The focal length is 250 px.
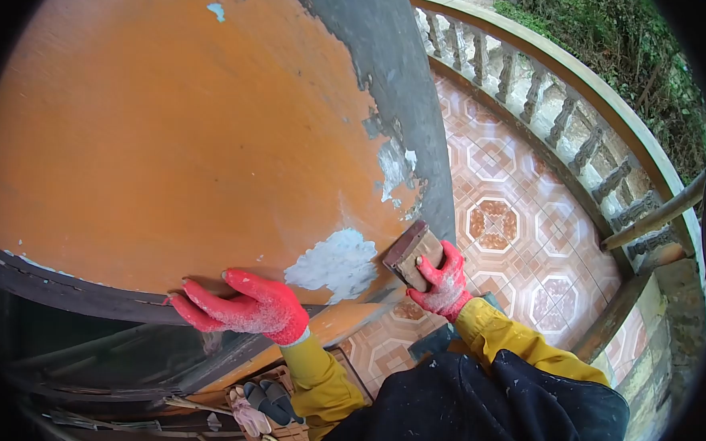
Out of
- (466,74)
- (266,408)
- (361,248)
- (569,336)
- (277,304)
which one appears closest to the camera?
(277,304)

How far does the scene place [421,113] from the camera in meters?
0.21

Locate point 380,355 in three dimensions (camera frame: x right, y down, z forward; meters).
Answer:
(0.155, 0.753, 1.223)

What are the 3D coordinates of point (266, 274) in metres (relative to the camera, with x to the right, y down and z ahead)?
(-0.099, 0.062, 0.265)

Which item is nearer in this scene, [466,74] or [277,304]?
[277,304]

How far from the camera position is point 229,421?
1.03 metres

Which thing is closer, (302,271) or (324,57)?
(324,57)

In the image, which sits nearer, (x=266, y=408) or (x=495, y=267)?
(x=266, y=408)

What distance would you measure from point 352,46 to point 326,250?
23.2 centimetres

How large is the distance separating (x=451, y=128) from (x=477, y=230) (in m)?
0.71

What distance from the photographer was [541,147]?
112.1 centimetres

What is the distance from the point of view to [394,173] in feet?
0.88

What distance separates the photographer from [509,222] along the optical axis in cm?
117.3

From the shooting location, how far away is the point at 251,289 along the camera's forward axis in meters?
0.22

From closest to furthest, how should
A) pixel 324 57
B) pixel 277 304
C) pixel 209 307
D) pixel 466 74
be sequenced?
pixel 324 57 → pixel 209 307 → pixel 277 304 → pixel 466 74

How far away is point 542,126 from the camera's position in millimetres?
1101

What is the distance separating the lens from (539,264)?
104.8 cm

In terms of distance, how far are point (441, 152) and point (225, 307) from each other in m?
0.30

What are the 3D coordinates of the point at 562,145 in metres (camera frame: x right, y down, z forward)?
(1.254, -0.453, 1.010)

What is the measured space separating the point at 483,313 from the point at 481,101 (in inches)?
63.49

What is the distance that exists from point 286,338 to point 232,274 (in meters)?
0.12

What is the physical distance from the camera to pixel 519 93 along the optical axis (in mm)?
1957

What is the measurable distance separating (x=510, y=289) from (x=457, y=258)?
3.196 ft
